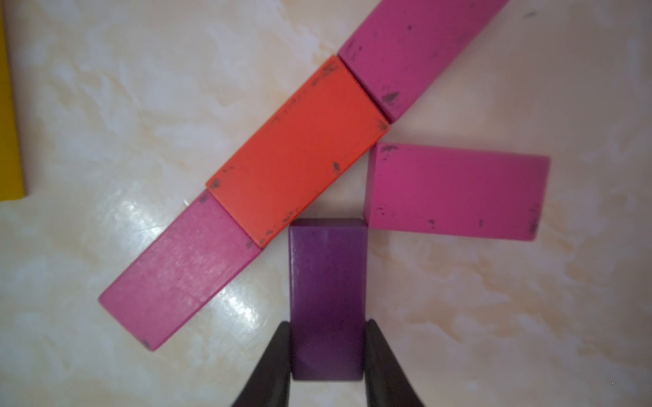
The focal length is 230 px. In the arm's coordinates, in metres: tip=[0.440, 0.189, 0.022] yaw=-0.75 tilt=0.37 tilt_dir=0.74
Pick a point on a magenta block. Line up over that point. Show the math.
Magenta block: pixel (202, 250)
Where the gripper would land: (324, 334)
Error right in the image ≈ -0.045 m
Error up in the image ≈ 0.035 m
Image right, in the arm's axes = (cos(yaw), sin(yaw)) = (cos(-0.75), sin(-0.75)) = (0.732, -0.682)
Image up, in the arm's axes = (-sin(yaw), cos(yaw)) = (0.682, 0.732)
Move = error right × image right + error up × image up = -0.045 × (0.732, -0.682) + 0.035 × (0.682, 0.732) = (-0.009, 0.056) m
New position = tip + move = (0.440, 0.189) + (-0.009, 0.056) = (0.431, 0.245) m
Length of the move = √((-0.009)² + 0.056²) = 0.057 m
Lined up before the move (within 0.02 m)? 0.057 ≥ 0.02, so no
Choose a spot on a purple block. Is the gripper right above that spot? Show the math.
Purple block: pixel (327, 242)
Where the gripper would land: (324, 334)
Error right in the image ≈ 0.001 m
Error up in the image ≈ 0.039 m
Image right, in the arm's axes = (cos(yaw), sin(yaw)) = (cos(-0.75), sin(-0.75)) = (0.732, -0.682)
Image up, in the arm's axes = (-sin(yaw), cos(yaw)) = (0.682, 0.732)
Move = error right × image right + error up × image up = 0.001 × (0.732, -0.682) + 0.039 × (0.682, 0.732) = (0.027, 0.028) m
New position = tip + move = (0.440, 0.189) + (0.027, 0.028) = (0.467, 0.217) m
Length of the move = √(0.027² + 0.028²) = 0.039 m
Lined up (within 0.02 m)? 0.039 ≥ 0.02, so no
